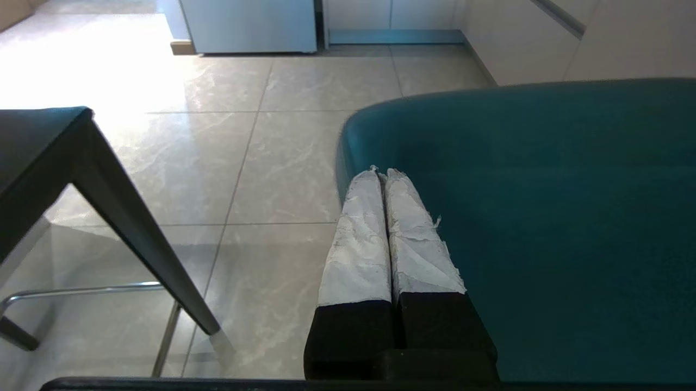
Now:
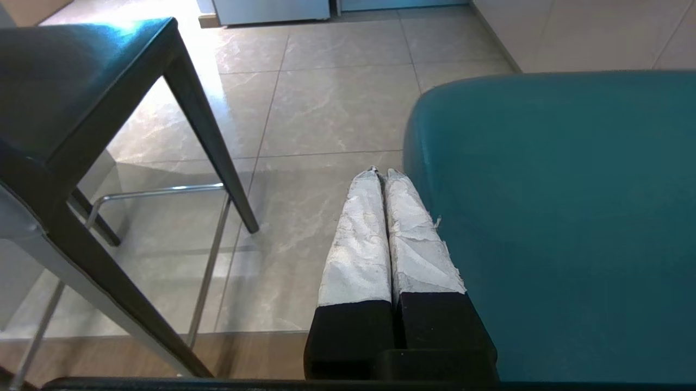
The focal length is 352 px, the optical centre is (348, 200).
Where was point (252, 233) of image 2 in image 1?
[211, 335]
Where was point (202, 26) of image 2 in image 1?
[175, 52]
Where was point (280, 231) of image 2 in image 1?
[247, 332]
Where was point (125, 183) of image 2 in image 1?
[58, 254]
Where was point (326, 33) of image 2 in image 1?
[312, 69]
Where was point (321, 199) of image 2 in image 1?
[299, 286]
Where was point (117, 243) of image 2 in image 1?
[33, 347]
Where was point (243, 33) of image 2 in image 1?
[221, 63]
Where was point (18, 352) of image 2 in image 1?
out of view
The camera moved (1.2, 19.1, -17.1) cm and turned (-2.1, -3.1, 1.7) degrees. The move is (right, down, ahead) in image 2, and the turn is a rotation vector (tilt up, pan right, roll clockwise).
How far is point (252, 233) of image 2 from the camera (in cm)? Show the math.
Same point in image 1: (211, 335)
Lens distortion: small
With the camera's turn undone = (211, 335) rotated by (2.1, 3.1, -1.7) degrees = (238, 322)
Shift in y = 322 - 233 = 89 px
Pixels from centre = 322 - 200 = 122 px
Depth = (focal length × move down - pixels from centre × move ahead) / shift = (352 × 19.1 - 122 × (-17.1)) / 89 = (6723.2 - (-2086.2)) / 89 = 8809.4 / 89 = 99.0 cm
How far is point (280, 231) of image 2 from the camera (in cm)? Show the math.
Same point in image 1: (247, 332)
Lens distortion: small
With the camera's turn undone = (247, 332) rotated by (2.1, 3.1, -1.7) degrees = (272, 318)
Shift in y = 318 - 231 = 87 px
Pixels from centre = 318 - 200 = 118 px
Depth = (focal length × move down - pixels from centre × move ahead) / shift = (352 × 19.1 - 118 × (-17.1)) / 87 = (6723.2 - (-2017.8)) / 87 = 8741 / 87 = 100.5 cm
